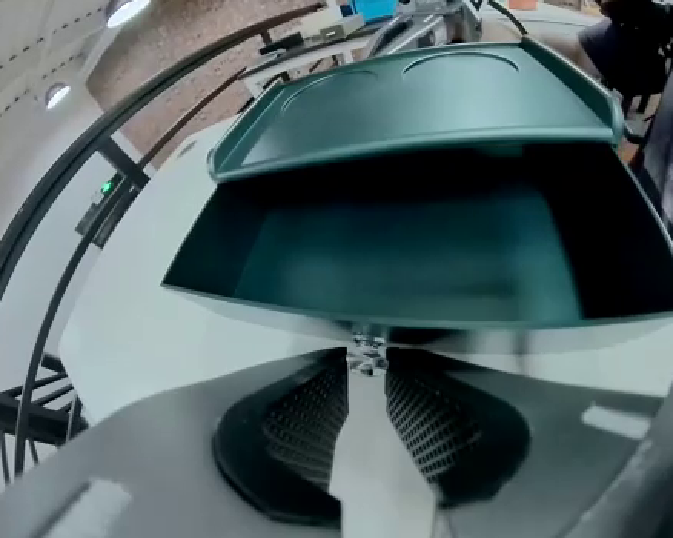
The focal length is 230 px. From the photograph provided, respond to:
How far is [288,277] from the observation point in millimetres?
161

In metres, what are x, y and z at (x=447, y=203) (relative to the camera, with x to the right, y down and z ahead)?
(0.073, -0.042, 0.138)

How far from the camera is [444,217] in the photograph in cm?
13.5

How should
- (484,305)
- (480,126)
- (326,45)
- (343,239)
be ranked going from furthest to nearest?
(326,45) > (343,239) > (484,305) > (480,126)

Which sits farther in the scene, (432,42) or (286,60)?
(286,60)

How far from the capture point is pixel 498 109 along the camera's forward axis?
8.1cm

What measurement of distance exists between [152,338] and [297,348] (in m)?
0.16

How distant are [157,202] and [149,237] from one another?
0.331 feet

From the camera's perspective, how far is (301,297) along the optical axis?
15.1 cm

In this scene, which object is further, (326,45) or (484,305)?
(326,45)

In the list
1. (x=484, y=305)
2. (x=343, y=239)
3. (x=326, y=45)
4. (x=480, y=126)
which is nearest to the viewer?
(x=480, y=126)

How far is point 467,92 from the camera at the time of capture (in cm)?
9.4

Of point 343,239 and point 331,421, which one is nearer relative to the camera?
point 331,421

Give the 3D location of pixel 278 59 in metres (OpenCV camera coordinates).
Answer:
(-0.298, -0.995, 0.844)

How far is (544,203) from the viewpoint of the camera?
11.1cm

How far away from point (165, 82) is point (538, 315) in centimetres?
120.9

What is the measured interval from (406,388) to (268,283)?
11.3cm

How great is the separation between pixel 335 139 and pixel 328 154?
0.040 ft

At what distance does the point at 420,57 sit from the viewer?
0.13m

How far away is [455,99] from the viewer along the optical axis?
95mm

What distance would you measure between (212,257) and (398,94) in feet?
0.54

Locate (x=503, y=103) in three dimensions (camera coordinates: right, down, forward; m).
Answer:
(0.083, -0.082, 0.082)

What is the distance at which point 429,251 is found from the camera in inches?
5.16
